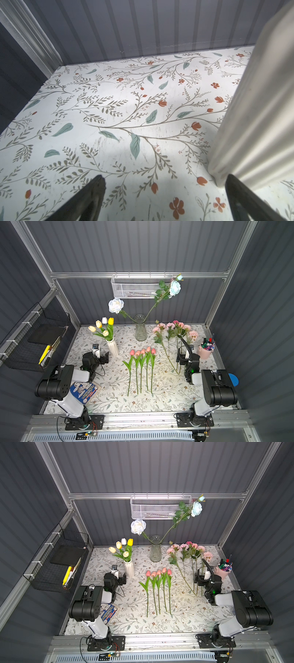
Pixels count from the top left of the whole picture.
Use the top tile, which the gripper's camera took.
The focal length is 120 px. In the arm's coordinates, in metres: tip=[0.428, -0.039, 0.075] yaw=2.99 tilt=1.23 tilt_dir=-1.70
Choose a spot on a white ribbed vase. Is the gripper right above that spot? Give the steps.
White ribbed vase: pixel (273, 95)
Going straight down, the gripper lands at: (167, 197)
Offset right in the image: about 0.054 m
Offset up in the image: about 0.012 m
Image right, in the arm's axes = (cos(yaw), sin(yaw)) = (cos(2.99), sin(2.99)) = (-0.989, 0.151)
Image up, in the arm's axes = (-sin(yaw), cos(yaw)) = (-0.151, -0.989)
Move = offset right * image right + offset up * image up = 0.054 * (-0.989, 0.151) + 0.012 * (-0.151, -0.989) = (-0.055, -0.004) m
New position = tip + move = (0.428, -0.039) + (-0.055, -0.004) = (0.373, -0.043) m
Distance to move = sqrt((-0.055)^2 + (-0.004)^2) = 0.055 m
Lined up (within 0.02 m)? 0.055 >= 0.02, so no
